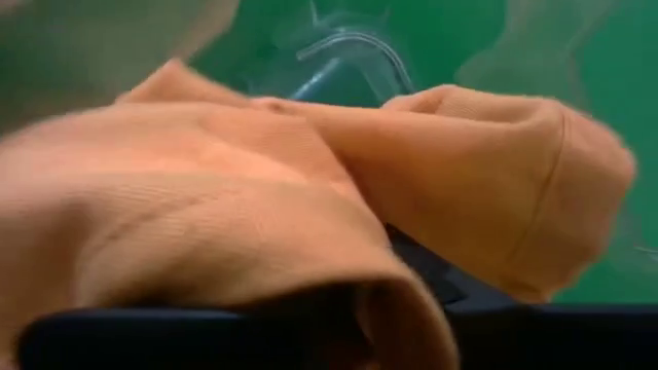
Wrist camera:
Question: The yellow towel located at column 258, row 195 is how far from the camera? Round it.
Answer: Somewhere near 6 centimetres.

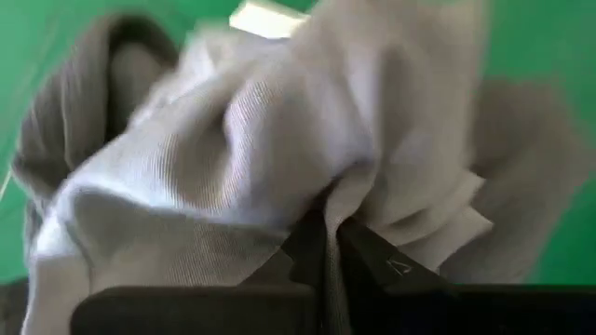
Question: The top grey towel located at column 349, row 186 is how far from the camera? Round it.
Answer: Somewhere near 9 centimetres.

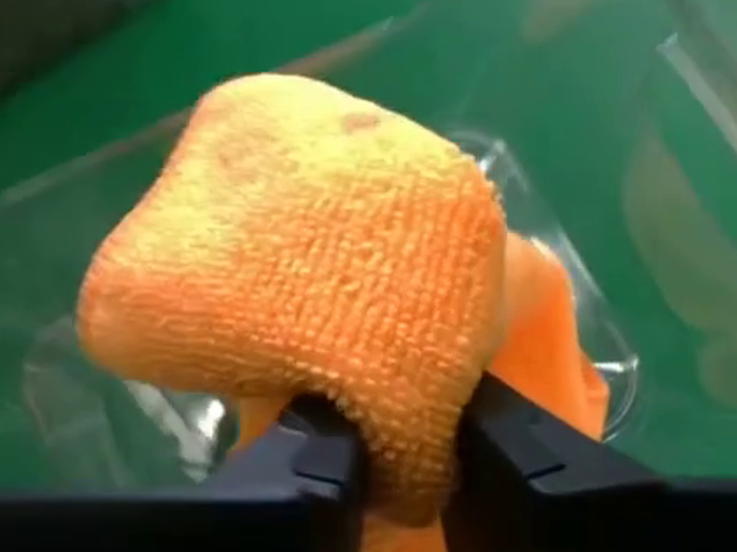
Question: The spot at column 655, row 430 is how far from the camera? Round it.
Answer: Somewhere near 24 centimetres.

